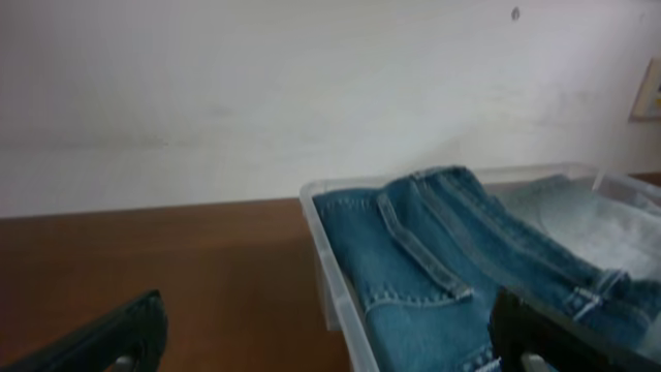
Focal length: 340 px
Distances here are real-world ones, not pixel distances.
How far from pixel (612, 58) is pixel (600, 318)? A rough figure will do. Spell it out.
twenty-eight inches
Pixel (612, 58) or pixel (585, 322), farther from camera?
pixel (612, 58)
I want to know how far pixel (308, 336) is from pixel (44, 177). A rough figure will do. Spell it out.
twenty-one inches
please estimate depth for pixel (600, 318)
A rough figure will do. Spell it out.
eight inches
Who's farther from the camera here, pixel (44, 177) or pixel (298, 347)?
pixel (44, 177)
